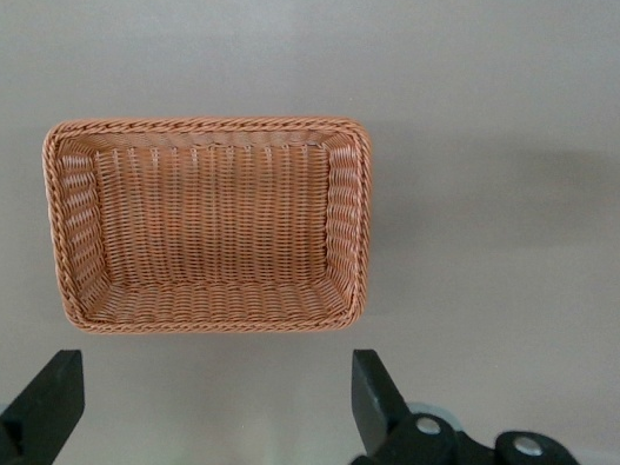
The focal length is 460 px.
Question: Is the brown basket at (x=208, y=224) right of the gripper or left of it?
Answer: left

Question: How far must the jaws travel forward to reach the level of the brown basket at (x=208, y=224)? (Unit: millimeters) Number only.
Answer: 385

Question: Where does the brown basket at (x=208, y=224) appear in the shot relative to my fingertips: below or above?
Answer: above

